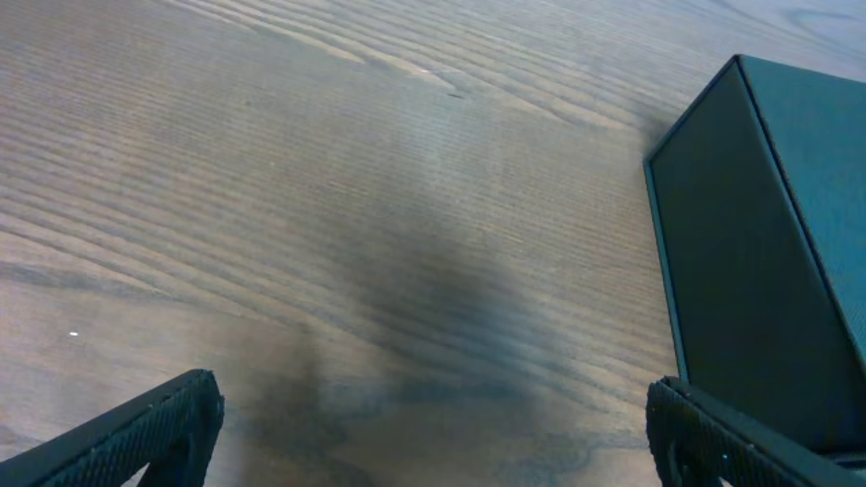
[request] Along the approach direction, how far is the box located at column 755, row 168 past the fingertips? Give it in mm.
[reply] 111
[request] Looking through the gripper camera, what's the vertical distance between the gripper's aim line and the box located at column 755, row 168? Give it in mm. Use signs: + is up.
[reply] +20
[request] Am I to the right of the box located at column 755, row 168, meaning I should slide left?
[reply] no
